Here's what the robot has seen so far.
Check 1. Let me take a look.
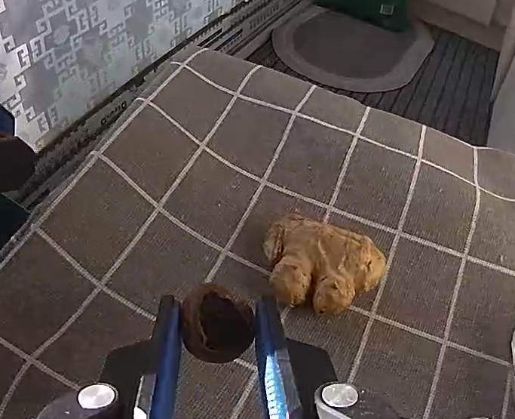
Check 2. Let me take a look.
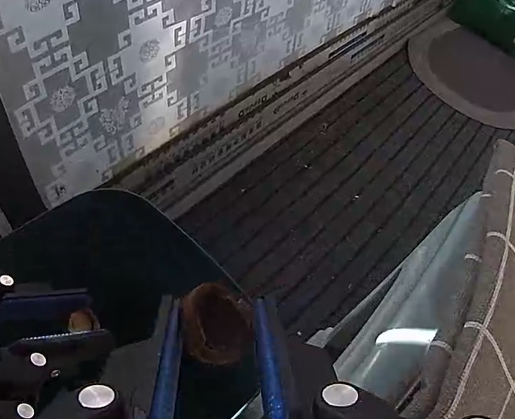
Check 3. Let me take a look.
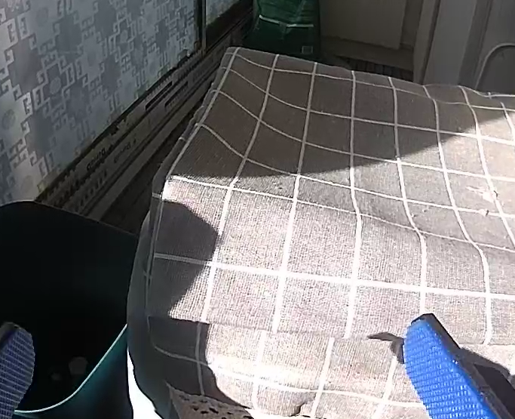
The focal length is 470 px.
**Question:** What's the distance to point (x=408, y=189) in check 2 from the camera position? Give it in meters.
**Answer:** Depth: 0.789 meters.

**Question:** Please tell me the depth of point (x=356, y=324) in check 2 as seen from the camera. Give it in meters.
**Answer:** Somewhere near 0.390 meters.

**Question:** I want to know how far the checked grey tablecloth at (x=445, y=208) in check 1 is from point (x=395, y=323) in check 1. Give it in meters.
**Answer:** Looks like 0.058 meters.

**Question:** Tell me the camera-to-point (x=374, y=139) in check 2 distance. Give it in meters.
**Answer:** 0.852 meters, roughly.

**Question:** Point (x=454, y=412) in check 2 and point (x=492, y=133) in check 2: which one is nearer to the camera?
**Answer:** Point (x=454, y=412) in check 2 is closer to the camera.

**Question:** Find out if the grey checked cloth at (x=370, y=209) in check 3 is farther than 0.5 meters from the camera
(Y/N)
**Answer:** N.

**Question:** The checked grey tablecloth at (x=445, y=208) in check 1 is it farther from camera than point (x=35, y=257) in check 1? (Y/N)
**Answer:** Y.

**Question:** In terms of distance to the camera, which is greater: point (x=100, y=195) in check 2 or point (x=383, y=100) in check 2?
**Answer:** Point (x=383, y=100) in check 2 is deeper.

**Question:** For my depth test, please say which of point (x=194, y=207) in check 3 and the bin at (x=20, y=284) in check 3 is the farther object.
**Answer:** The bin at (x=20, y=284) in check 3 is further.

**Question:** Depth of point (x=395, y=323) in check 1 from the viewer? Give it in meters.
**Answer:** That's 0.176 meters.

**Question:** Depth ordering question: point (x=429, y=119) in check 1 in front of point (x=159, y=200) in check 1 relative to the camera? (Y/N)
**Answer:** N.

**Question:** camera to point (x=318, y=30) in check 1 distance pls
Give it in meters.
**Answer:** The depth is 1.187 meters.

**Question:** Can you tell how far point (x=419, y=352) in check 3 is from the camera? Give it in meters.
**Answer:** Roughly 0.105 meters from the viewpoint.

